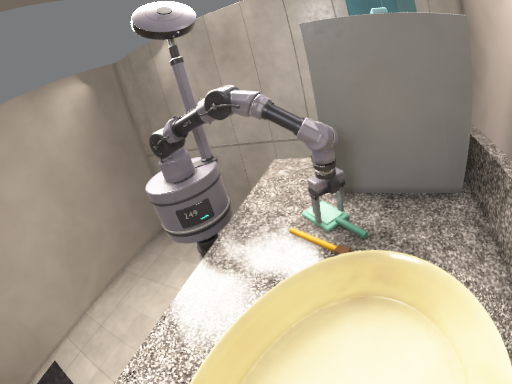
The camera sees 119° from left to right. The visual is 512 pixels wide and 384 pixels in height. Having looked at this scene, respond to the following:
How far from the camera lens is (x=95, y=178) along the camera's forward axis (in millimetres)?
1880

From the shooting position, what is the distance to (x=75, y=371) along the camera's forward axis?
1.14 meters

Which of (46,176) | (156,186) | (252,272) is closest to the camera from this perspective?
(252,272)

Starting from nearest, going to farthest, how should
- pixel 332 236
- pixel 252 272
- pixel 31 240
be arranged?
pixel 252 272 → pixel 332 236 → pixel 31 240

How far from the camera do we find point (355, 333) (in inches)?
17.01

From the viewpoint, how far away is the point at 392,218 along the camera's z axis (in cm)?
71.8

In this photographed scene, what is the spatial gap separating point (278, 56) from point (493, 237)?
1524mm

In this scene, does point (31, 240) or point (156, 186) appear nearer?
point (156, 186)

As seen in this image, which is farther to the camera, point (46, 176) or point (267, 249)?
point (46, 176)

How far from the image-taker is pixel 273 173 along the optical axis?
120.4cm

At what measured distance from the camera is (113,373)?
1151 mm

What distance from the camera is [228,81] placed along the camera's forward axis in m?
1.68

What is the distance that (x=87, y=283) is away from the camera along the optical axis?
1.74 metres

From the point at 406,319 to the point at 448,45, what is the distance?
764 mm

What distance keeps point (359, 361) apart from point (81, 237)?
85.97 inches

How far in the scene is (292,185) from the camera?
1059 mm

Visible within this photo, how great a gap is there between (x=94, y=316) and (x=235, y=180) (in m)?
1.78

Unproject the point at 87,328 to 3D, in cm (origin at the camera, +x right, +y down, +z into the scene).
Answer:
(-141.8, 114.9, 151.0)

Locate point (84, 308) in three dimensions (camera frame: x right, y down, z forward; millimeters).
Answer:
(-1539, 1046, 1665)

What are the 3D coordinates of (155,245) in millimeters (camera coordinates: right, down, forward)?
(-1044, 556, 2377)

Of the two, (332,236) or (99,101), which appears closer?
(332,236)

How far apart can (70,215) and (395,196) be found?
7.322 ft

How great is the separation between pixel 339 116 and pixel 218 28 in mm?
1272
